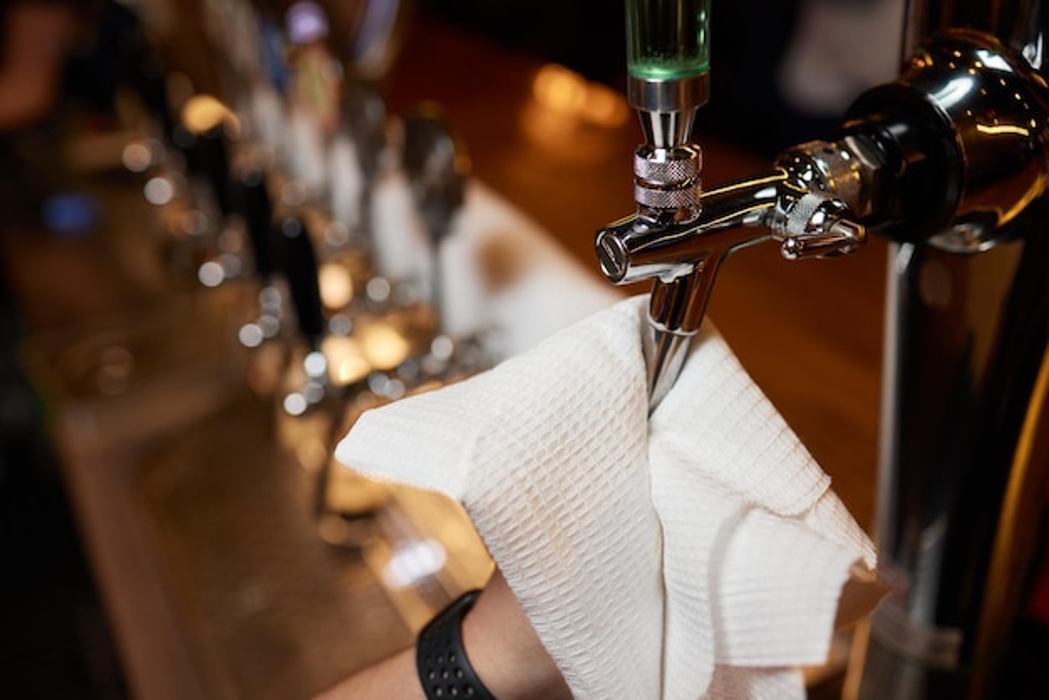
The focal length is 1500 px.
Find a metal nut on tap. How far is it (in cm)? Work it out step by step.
Pixel: (667, 178)
Edge pixels: (640, 148), (694, 211)
Apparent span = sqrt((694 - 640)**2 + (211 - 148)**2) = 83 px
Real span ~ 3.2 cm
Depth = focal length * real span / apparent span = 1500 * 3.2 / 83 = 57.8 cm
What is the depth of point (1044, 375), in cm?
72.9
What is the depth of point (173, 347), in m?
1.27
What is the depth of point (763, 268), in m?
1.11
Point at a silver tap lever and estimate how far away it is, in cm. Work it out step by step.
Pixel: (434, 178)
Edge pixels: (429, 102), (439, 313)
Apparent span = sqrt((439 - 429)**2 + (313 - 102)**2) = 211 px
Real span ~ 13.3 cm
Depth = focal length * real span / apparent span = 1500 * 13.3 / 211 = 94.5 cm
